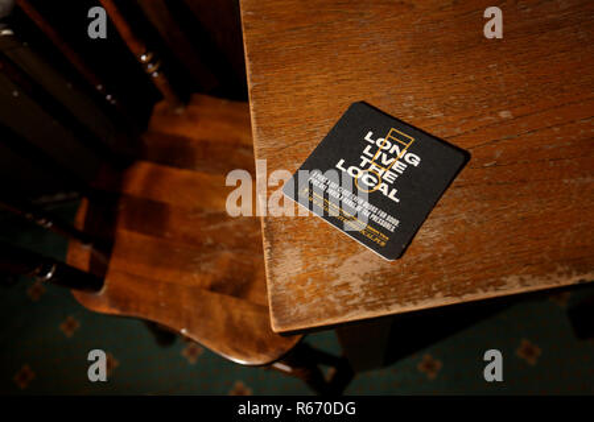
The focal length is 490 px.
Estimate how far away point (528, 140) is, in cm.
31.4
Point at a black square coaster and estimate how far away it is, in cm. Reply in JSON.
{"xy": [375, 178], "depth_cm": 31.7}
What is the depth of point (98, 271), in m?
0.426
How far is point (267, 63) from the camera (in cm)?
35.2
